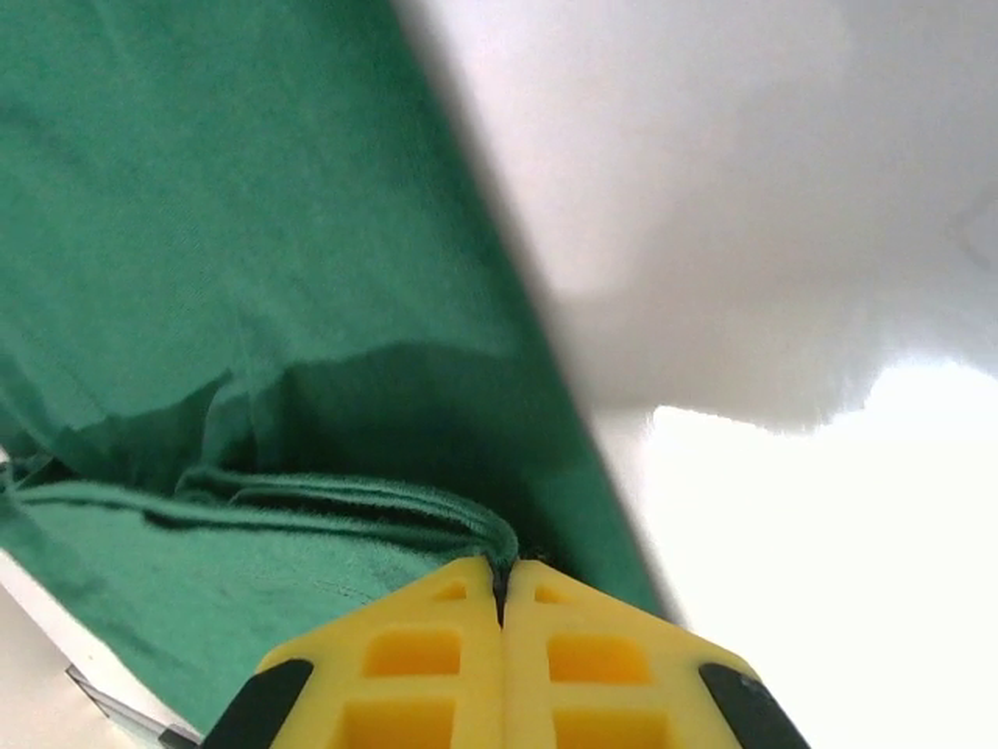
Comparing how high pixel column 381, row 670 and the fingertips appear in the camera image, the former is lower.
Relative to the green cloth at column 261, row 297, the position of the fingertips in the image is lower.
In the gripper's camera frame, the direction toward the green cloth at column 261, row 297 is up.
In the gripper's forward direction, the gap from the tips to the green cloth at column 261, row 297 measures 1.9 inches.
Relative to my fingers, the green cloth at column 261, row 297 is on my left.
